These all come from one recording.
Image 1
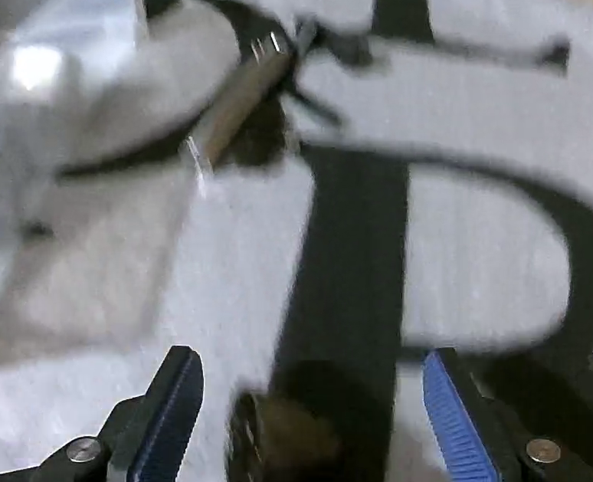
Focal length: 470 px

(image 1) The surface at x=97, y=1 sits 27.0 centimeters from the camera.
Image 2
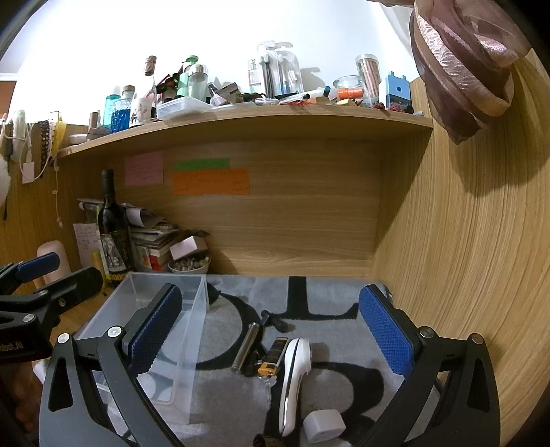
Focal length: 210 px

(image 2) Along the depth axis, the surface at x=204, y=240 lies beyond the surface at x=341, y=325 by 20.6 centimeters.
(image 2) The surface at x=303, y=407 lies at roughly 18.8 centimeters from the camera.
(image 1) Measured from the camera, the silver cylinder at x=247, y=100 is 23.1 centimeters away.
